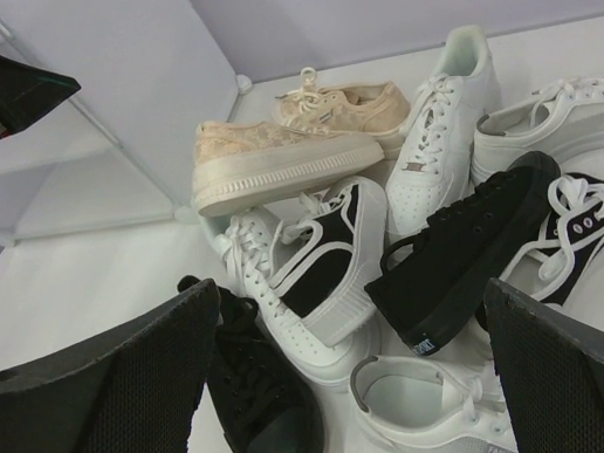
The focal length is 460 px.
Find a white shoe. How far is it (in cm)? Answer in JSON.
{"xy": [576, 115], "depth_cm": 47.1}
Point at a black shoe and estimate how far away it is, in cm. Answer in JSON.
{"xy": [265, 404], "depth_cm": 41.2}
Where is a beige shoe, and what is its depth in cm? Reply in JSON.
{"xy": [265, 162], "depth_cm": 44.9}
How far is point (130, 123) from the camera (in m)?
0.571
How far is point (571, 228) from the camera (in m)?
0.375
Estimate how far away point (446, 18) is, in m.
0.721
